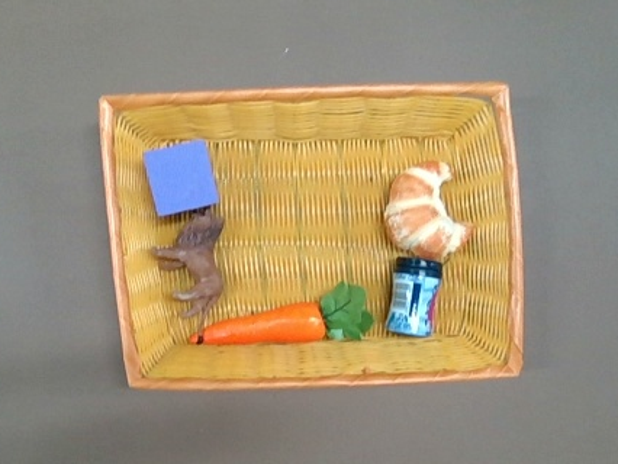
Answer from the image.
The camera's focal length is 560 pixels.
Before the grasp: does the yellow basket fit within a 50 centimetres grip aperture? Return JSON.
Answer: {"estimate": true}
From the camera, how far is the yellow basket (centimetres)? Return JSON.
Answer: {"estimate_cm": 54.8}
